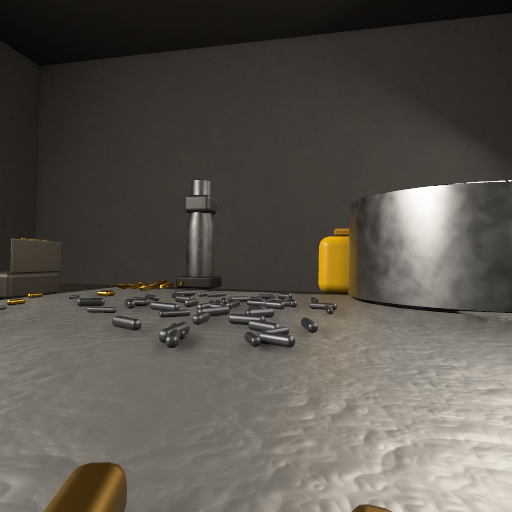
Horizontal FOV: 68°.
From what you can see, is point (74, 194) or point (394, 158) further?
point (74, 194)

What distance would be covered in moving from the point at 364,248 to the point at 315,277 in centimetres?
193.5

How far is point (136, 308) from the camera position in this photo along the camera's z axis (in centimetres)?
94.4

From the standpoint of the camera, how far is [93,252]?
351.8 cm

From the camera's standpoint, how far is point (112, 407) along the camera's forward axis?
0.316 meters

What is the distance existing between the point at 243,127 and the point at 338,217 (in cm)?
110.6

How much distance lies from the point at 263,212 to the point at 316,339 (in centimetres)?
261.6

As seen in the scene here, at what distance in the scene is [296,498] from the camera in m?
0.199

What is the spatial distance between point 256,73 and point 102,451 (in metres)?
3.396

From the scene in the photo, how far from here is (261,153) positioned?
10.448 feet

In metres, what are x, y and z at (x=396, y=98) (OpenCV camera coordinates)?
(1.090, -1.222, 2.956)

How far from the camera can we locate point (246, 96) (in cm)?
322.0

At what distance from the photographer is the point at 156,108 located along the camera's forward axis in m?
3.401

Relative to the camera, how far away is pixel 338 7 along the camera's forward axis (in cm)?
276.1

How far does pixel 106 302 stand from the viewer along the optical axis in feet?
3.483

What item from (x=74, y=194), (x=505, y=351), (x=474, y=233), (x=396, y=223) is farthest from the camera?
(x=74, y=194)

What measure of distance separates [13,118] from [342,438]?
4065 millimetres

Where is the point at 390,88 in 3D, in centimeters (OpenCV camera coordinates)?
(104.7, -130.4, 296.7)

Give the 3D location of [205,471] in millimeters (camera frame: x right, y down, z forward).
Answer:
(-30, 126, 223)

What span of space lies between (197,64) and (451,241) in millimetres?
3052

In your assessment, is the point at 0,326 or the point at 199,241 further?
the point at 199,241

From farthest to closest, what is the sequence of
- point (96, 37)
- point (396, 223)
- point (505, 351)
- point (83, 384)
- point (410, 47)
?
1. point (96, 37)
2. point (410, 47)
3. point (396, 223)
4. point (505, 351)
5. point (83, 384)
